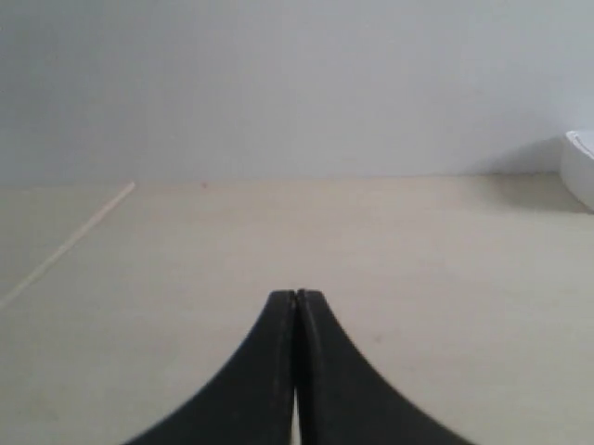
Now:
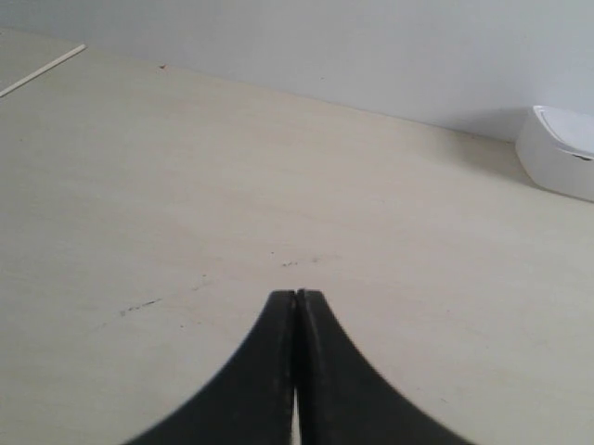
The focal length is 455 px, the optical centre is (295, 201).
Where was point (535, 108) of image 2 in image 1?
[568, 134]
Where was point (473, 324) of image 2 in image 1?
[563, 378]
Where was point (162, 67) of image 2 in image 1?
[205, 185]
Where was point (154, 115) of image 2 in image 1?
[203, 231]
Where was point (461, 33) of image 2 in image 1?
[470, 86]
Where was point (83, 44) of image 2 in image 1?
[133, 183]
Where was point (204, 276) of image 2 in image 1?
hidden
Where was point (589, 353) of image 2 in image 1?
out of view
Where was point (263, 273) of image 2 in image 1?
hidden
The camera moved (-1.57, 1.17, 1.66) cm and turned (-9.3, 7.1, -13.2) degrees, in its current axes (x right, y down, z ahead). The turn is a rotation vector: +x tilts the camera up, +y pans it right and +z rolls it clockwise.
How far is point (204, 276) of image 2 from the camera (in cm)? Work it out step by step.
In image 1: hidden, so can't triangulate
Depth ≈ 34.8 cm
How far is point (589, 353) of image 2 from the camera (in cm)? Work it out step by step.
In image 1: out of view, so can't triangulate
Depth ≈ 35.9 cm
